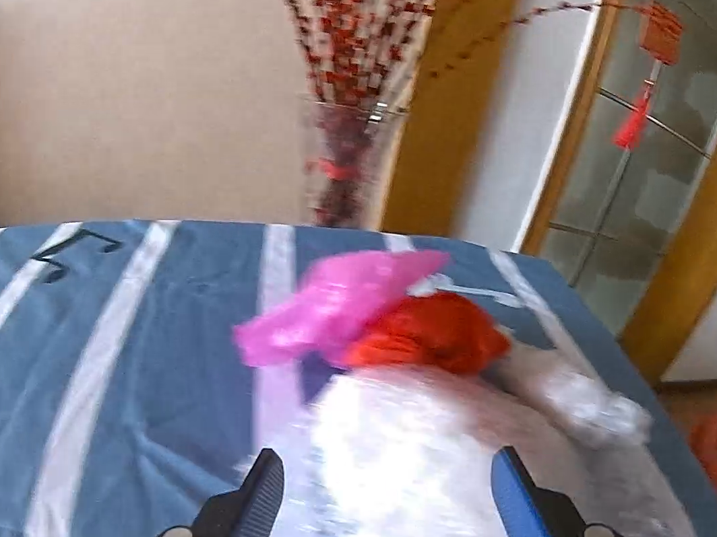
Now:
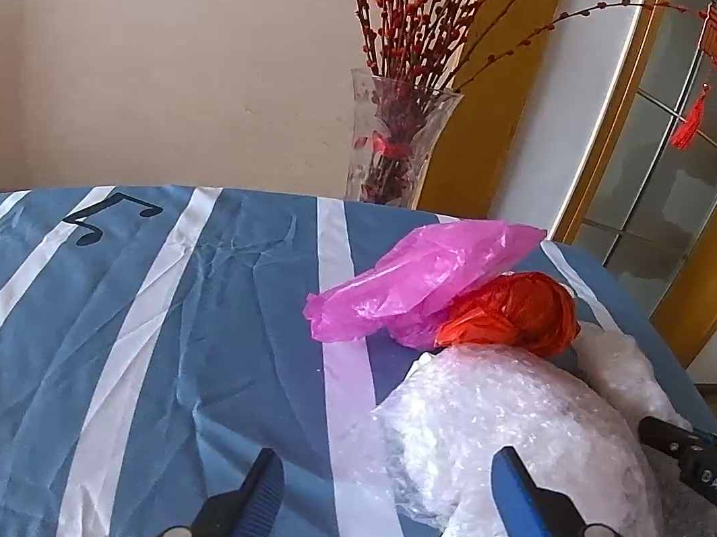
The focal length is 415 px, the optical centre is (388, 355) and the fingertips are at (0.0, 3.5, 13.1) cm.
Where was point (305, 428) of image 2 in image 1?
[235, 447]
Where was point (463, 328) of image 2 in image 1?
[367, 351]
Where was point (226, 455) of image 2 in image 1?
[164, 472]
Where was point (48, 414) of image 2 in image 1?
[18, 438]
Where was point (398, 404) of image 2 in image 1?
[317, 423]
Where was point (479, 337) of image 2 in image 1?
[386, 358]
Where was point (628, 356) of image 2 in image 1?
[558, 365]
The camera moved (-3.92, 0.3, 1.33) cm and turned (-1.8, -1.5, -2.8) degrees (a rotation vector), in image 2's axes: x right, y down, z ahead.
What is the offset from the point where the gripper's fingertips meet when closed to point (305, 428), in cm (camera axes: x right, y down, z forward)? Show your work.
Match in image 1: (235, 447)
Lens distortion: too large to triangulate
Depth by eye: about 20.5 cm
Right of the camera = (x - centre x) * depth / focal length = (305 - 388) * 20.5 / 415 = -4.1 cm
Down from the camera = (y - centre y) * depth / focal length = (428 - 355) * 20.5 / 415 = 3.6 cm
Offset = (right, down, depth) - fingertips = (-4.1, 3.6, 20.5) - (0.0, 3.5, 13.1) = (-4.1, 0.1, 7.4) cm
Between the fingers? no
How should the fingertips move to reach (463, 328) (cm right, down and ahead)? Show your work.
Match in image 1: (367, 351)
Lens distortion: small
Corrected for the turn = (367, 351) rotated by (1.8, 1.5, 2.8) degrees = (378, 337)
Disparity in x = 378 - 463 = -85 px
Pixels from centre = 378 - 388 = -10 px
Depth = (focal length * move right - pixels from centre * move ahead) / disparity = (415 * (-3.92) - (-10) * 1.33) / (-85) = (-1626.8 - (-13.3)) / (-85) = -1613.5 / (-85) = 19.0 cm
Right of the camera = (x - centre x) * depth / focal length = (463 - 388) * 19.0 / 415 = 3.4 cm
Down from the camera = (y - centre y) * depth / focal length = (328 - 355) * 19.0 / 415 = -1.2 cm
Offset = (right, down, depth) - fingertips = (3.4, -1.2, 19.0) - (0.0, 3.5, 13.1) = (3.4, -4.7, 5.9) cm
Between the fingers? no
